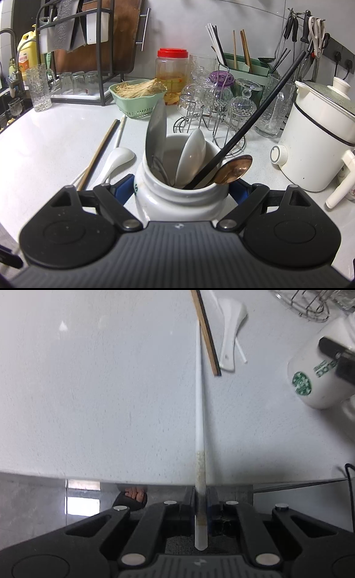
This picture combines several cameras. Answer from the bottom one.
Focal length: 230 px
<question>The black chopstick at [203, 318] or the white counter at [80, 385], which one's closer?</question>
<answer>the white counter</answer>
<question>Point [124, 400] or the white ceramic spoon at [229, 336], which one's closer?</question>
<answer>point [124, 400]</answer>
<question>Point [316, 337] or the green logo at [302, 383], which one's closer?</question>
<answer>point [316, 337]</answer>
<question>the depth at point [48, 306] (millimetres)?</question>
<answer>234 millimetres</answer>
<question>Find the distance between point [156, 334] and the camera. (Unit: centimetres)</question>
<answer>24.2 centimetres</answer>
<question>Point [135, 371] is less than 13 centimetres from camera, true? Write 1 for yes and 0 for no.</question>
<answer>0</answer>
